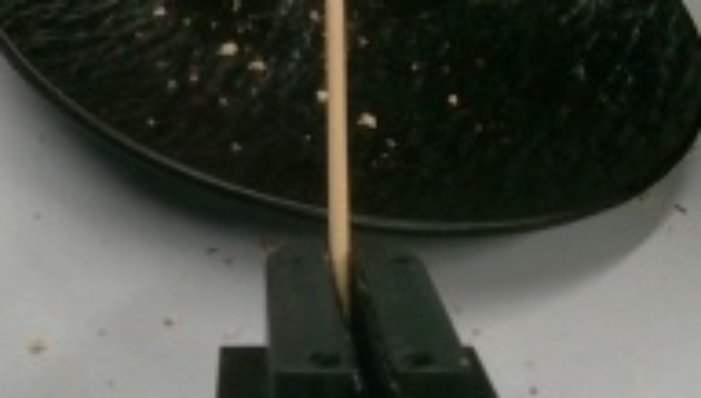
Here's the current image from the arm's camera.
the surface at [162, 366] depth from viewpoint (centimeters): 15.3
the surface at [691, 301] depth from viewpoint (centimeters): 20.2
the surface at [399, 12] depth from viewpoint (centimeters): 24.7
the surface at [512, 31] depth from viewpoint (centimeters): 25.2
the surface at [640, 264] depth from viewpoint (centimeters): 20.7
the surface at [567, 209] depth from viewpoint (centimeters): 18.1
